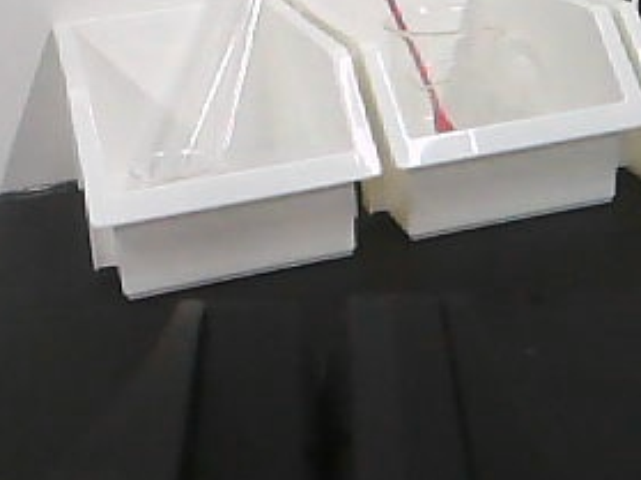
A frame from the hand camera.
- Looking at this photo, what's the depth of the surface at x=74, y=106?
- Close to 58.8 centimetres.
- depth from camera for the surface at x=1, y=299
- About 62.8 centimetres.
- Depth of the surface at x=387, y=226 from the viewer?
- 66.2 centimetres, roughly.
